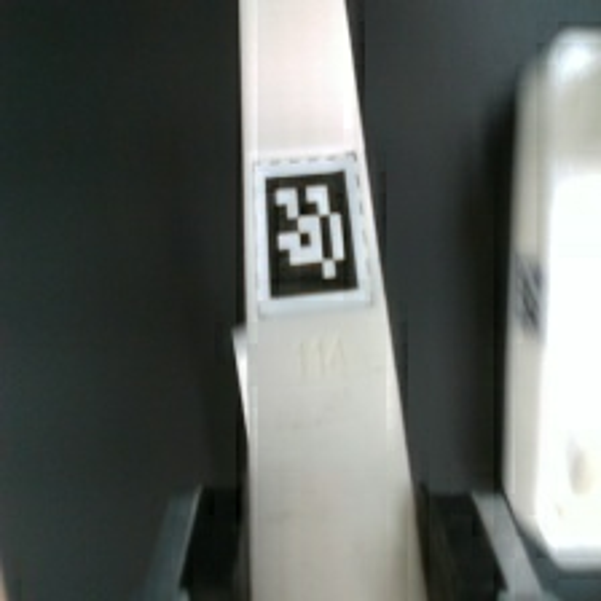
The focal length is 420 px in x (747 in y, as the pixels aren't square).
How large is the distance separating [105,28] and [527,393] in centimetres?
25.3

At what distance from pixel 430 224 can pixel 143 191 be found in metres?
0.157

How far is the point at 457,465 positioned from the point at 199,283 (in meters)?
0.157

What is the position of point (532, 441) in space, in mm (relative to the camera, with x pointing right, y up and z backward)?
(125, -45, -234)

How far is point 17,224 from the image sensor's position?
0.224 metres

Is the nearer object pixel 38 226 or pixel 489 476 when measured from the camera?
pixel 38 226

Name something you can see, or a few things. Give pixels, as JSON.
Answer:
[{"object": "white leg post", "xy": [304, 242]}]

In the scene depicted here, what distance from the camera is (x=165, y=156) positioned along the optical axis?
22.8cm

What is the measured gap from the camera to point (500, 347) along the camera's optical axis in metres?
0.243

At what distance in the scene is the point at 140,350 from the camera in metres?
0.229

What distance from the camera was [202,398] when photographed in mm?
232

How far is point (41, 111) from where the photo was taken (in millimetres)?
224

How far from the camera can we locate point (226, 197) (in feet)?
0.754

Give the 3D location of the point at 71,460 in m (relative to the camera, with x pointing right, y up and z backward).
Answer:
(-0.125, -0.050, -0.229)

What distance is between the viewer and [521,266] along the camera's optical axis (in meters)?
0.236

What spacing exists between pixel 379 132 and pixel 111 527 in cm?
19.0
